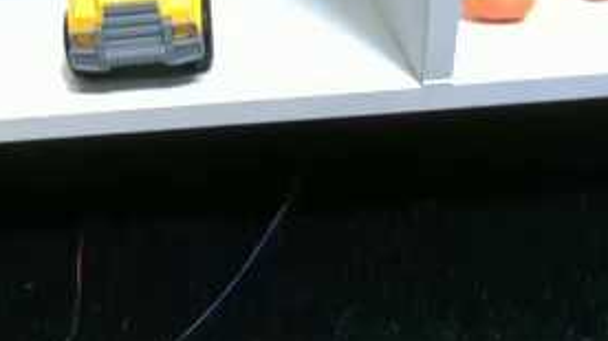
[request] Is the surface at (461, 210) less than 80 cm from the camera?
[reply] Yes.
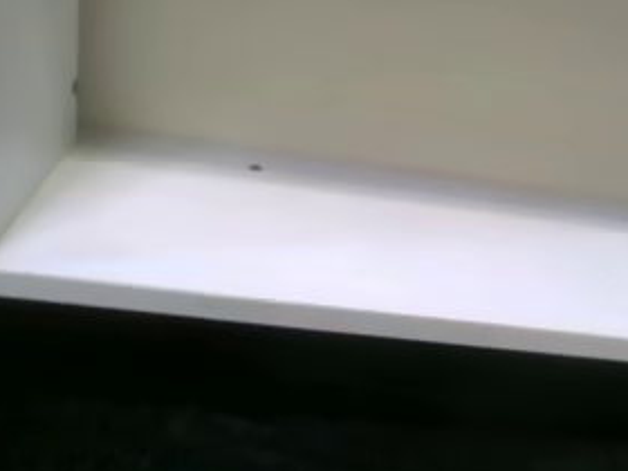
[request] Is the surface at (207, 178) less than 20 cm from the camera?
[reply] No.
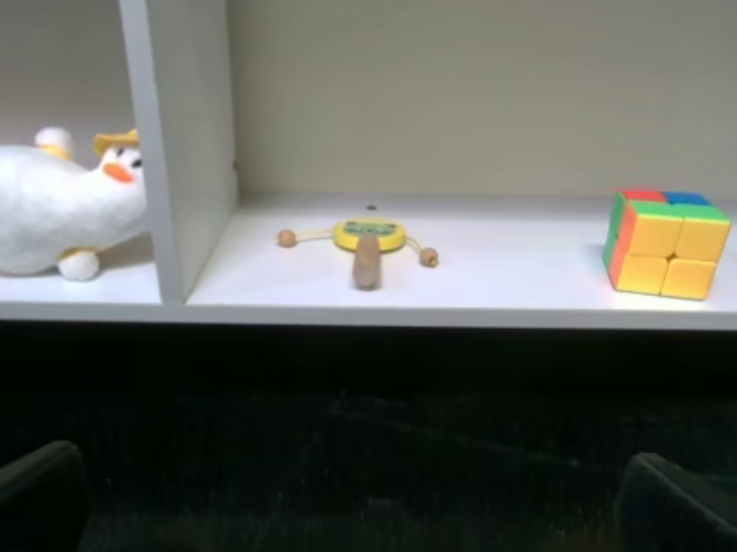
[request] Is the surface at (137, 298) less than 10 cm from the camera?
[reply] No.
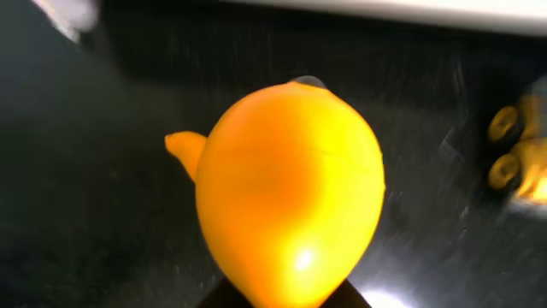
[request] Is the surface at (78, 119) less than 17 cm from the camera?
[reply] No.
